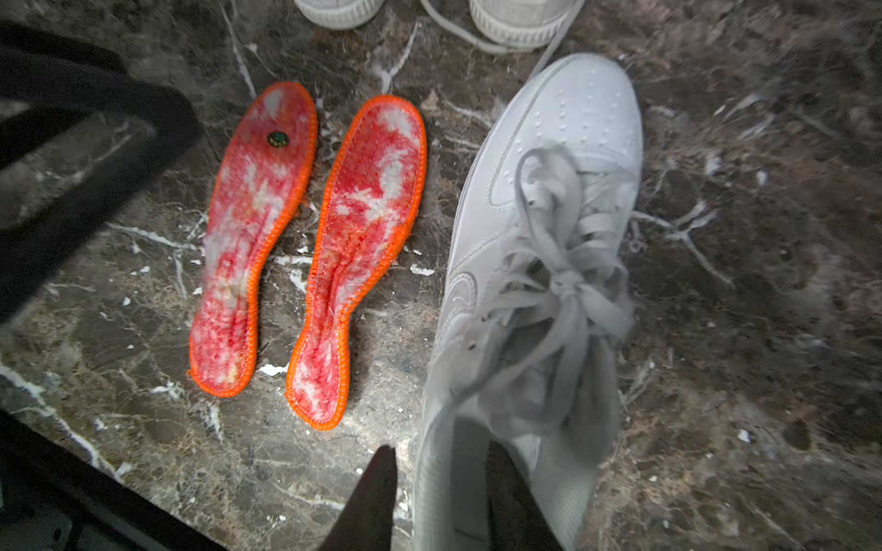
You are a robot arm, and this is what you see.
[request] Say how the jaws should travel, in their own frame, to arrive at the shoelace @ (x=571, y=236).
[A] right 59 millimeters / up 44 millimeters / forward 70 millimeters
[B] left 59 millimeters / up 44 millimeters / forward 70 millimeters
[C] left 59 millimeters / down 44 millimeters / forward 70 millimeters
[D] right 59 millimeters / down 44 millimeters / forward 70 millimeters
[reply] [A] right 59 millimeters / up 44 millimeters / forward 70 millimeters
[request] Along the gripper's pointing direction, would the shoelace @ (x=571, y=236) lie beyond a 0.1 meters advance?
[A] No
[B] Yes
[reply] [A] No
